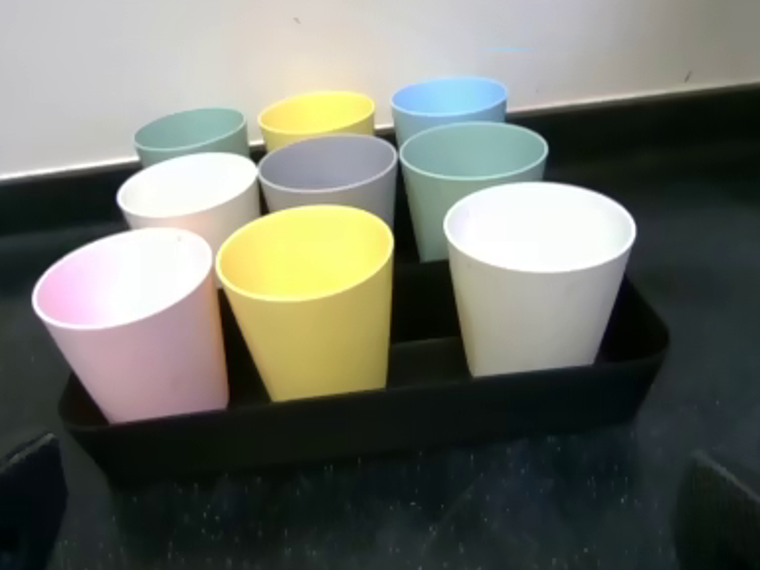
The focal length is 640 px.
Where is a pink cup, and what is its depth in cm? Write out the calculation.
Pixel: (125, 291)
Edges: (116, 235), (142, 419)
Span in pixels = √((142 − 116)² + (419 − 235)²) = 186 px
Real span ≈ 8.2 cm
Distance = focal length × real span ÷ span in pixels = 640 × 8.2 ÷ 186 = 28.2 cm
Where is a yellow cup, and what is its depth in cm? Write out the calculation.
Pixel: (305, 260)
Edges: (304, 206), (304, 396)
Span in pixels = 396 − 206 = 190 px
Real span ≈ 8.7 cm
Distance = focal length × real span ÷ span in pixels = 640 × 8.7 ÷ 190 = 29.3 cm
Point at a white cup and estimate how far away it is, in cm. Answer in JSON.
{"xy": [539, 234], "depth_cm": 29.4}
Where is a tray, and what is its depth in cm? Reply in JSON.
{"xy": [438, 406], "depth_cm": 26.4}
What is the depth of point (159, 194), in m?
0.368
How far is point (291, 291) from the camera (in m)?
0.304
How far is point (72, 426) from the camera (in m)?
0.264
